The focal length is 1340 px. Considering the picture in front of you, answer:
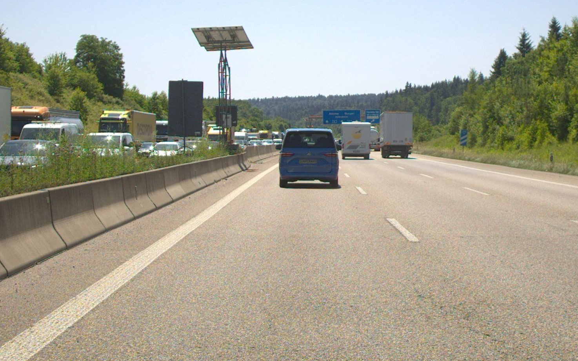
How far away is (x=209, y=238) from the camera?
19618mm

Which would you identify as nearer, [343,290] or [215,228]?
[343,290]

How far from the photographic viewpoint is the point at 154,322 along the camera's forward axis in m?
10.8

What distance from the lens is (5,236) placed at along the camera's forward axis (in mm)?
14616

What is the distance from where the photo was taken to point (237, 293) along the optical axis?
12.9 meters

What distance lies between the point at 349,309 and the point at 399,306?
0.57 meters

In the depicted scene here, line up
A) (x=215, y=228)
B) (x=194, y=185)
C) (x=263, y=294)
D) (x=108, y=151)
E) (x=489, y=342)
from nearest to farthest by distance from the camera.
(x=489, y=342)
(x=263, y=294)
(x=215, y=228)
(x=108, y=151)
(x=194, y=185)

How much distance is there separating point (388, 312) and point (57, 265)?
5246 mm

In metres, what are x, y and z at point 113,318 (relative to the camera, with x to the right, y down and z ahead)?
(-1.45, 1.13, 11.14)

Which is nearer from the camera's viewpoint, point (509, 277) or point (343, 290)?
point (343, 290)

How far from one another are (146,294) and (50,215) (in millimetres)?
4652

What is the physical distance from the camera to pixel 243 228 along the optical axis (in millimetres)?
21787

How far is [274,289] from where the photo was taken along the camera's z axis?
13295 mm

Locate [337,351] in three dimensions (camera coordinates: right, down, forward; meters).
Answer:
(0.34, 1.21, 9.61)

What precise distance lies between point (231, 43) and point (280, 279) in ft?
191

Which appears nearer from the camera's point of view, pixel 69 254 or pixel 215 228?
pixel 69 254

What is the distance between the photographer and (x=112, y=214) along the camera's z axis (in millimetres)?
21519

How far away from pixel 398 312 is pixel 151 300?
2.35m

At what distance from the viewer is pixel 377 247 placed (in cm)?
1832

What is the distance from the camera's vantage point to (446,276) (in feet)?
47.8

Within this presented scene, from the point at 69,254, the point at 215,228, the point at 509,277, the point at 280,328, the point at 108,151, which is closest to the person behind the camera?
the point at 280,328

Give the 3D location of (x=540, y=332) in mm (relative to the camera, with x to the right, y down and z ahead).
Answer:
(1963, 1178, 10478)

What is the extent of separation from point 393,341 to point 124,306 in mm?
2884
